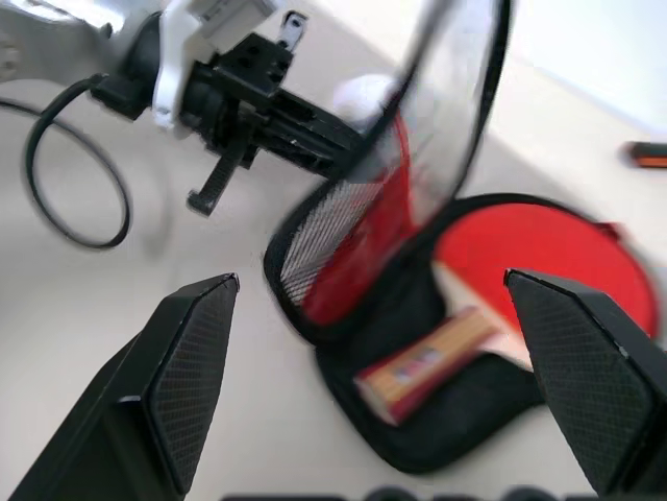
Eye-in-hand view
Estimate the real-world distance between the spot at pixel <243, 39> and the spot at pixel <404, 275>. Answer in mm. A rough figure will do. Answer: 179 millimetres
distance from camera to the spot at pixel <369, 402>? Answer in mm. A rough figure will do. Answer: 238 millimetres
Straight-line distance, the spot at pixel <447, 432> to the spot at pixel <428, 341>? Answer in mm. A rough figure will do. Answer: 53 millimetres
